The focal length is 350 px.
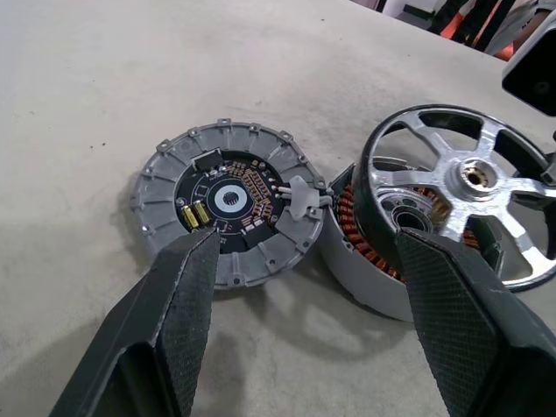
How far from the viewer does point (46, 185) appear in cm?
16.3

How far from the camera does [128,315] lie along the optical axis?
6.4cm

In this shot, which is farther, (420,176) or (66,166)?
(66,166)

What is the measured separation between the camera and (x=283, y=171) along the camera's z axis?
165mm

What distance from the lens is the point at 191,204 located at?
6.18 inches

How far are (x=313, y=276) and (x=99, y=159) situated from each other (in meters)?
0.127

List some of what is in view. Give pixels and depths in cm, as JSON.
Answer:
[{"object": "copper-wound silver cylindrical motor housing", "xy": [374, 262], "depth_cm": 14.0}]

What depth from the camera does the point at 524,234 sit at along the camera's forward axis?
12.7cm

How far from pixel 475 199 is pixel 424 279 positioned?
0.211 ft

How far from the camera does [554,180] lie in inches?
5.37

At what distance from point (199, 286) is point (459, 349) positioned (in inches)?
2.32

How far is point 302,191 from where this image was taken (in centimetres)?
15.5

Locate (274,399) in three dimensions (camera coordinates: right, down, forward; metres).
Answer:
(-0.001, 0.067, 0.120)

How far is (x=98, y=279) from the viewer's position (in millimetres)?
136

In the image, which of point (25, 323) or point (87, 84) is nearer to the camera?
point (25, 323)

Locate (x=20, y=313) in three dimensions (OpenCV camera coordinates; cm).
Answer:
(-9.1, 3.7, 12.0)

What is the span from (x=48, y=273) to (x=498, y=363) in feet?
0.483

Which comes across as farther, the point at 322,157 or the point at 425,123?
the point at 322,157
